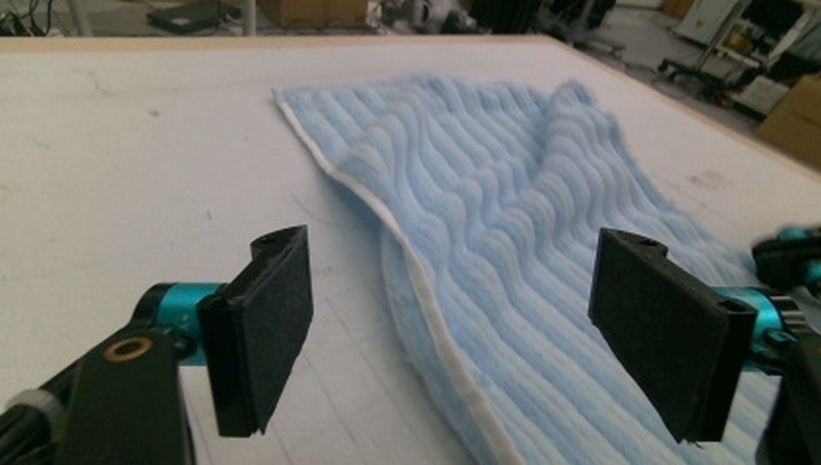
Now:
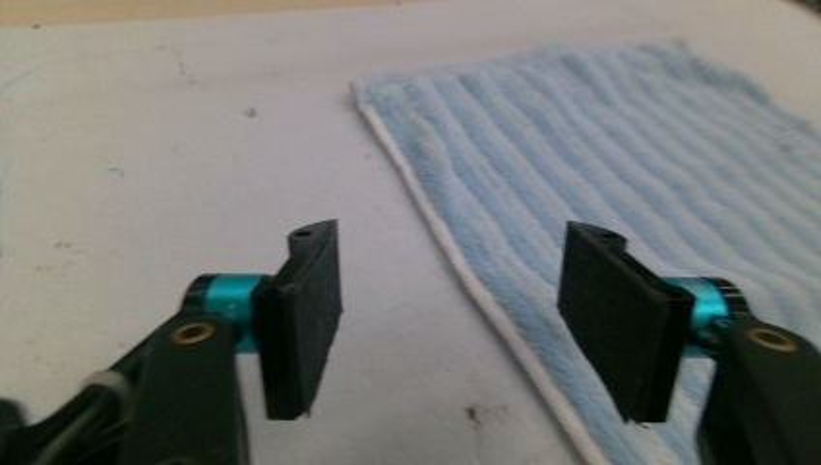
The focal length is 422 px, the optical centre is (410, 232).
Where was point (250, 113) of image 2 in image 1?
[155, 113]
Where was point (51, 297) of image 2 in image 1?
out of view
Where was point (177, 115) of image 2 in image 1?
[93, 113]
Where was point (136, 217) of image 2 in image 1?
[61, 173]
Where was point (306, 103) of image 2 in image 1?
[201, 108]
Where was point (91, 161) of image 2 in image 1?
[21, 140]
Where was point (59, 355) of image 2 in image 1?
[2, 248]
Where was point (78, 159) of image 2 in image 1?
[8, 138]
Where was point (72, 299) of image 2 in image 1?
[10, 218]
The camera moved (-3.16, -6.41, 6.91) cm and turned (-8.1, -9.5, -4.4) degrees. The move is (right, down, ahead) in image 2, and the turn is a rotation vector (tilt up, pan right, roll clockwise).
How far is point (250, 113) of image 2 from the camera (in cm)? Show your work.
Same point in image 1: (155, 113)
Lens distortion: small
With the camera's turn undone = (155, 113) rotated by (8.1, 9.5, 4.4) degrees = (244, 42)
Parallax in y = 42 − 113 = -71 px
Pixels from centre = 42 − 232 = -190 px
Depth = (focal length × move down − pixels from centre × move ahead) ÷ parallax = (422 × (-6.41) − (-190) × 6.91) ÷ (-71) = (-2705.02 − (-1312.9)) ÷ (-71) = -1392.12 ÷ (-71) = 19.6 cm
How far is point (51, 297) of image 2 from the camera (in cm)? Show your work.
Same point in image 1: out of view, so can't triangulate
Depth by eye ≈ 12.6 cm
